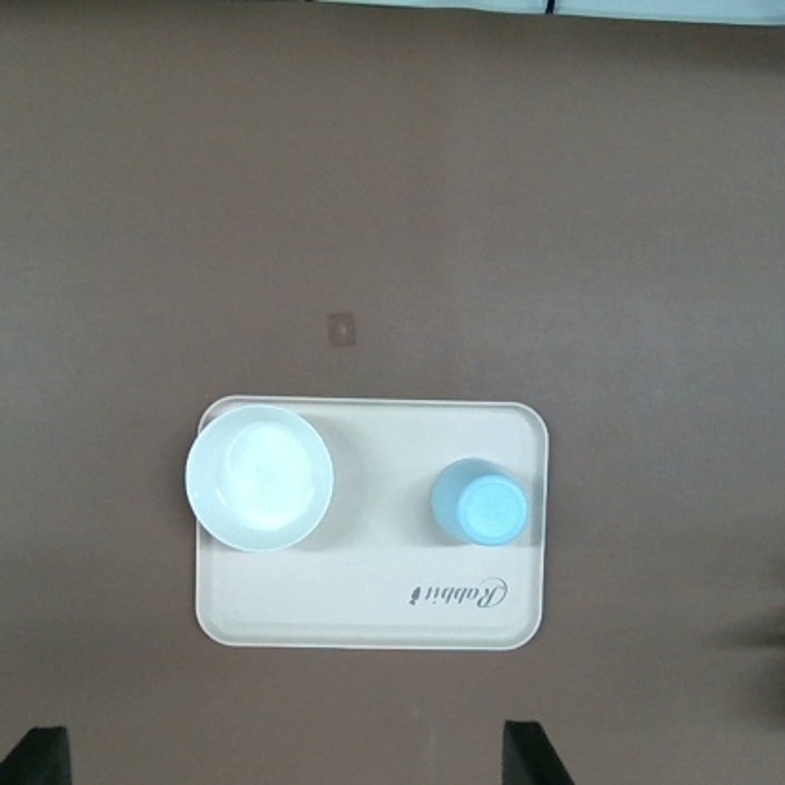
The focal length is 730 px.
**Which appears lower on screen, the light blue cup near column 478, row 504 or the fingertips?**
the fingertips

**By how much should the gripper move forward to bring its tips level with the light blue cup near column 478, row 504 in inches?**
15.4 in

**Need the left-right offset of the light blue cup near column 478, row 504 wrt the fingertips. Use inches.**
right by 4.6 in

